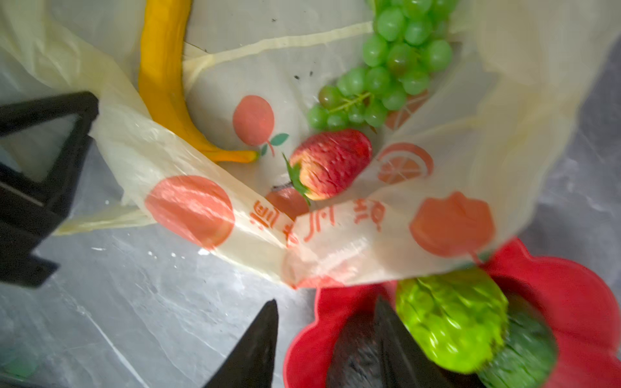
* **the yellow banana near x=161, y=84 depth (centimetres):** 19.0
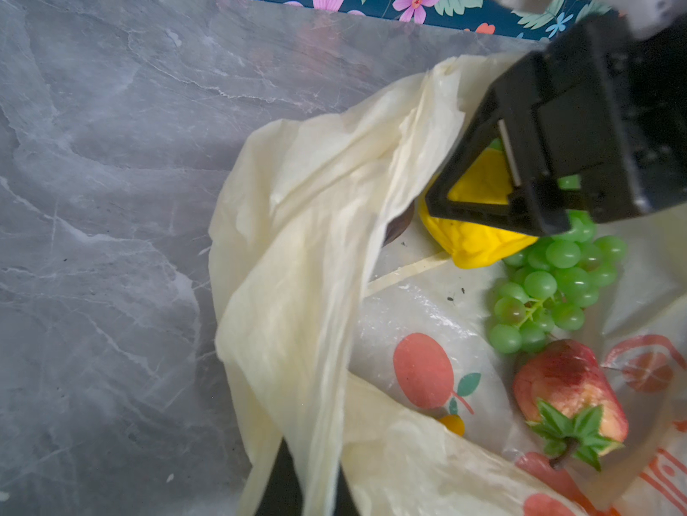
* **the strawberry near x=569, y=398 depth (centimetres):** 16.4
